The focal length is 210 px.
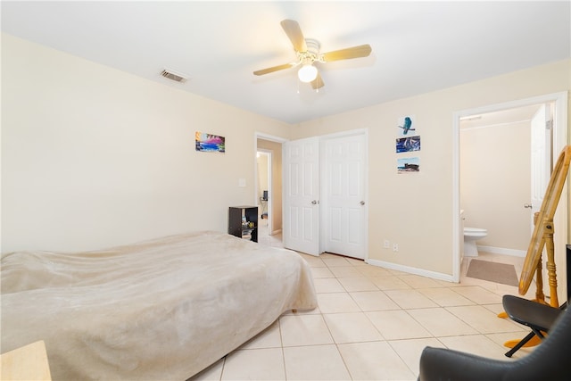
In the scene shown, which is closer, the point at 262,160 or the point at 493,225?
the point at 493,225

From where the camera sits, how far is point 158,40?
6.02 feet

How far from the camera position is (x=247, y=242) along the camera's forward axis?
235cm

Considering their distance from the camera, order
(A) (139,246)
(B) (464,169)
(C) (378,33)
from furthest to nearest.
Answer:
1. (B) (464,169)
2. (A) (139,246)
3. (C) (378,33)

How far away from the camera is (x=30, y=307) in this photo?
106cm

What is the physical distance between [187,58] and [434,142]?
310 centimetres

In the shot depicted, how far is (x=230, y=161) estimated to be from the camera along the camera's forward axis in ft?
10.9

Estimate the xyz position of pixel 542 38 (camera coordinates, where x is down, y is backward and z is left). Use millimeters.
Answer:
(-1278, -1804, -2162)

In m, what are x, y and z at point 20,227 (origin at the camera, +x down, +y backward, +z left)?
(0.31, -1.80, 2.22)

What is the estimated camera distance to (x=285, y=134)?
14.0 feet

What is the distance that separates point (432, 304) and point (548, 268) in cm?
95

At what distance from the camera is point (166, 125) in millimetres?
2635

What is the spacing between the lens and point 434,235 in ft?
9.37

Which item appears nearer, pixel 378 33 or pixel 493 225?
pixel 378 33

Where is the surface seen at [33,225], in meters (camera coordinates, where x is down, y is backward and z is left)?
(0.30, -1.85, 2.18)

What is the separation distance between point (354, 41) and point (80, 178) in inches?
111

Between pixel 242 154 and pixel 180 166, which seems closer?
pixel 180 166

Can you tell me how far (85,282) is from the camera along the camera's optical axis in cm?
146

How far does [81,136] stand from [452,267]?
4427mm

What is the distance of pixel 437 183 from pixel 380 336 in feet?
6.87

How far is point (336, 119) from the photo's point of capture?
12.3ft

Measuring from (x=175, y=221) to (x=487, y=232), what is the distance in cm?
541

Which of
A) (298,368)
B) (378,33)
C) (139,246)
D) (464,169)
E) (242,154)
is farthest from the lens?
(464,169)
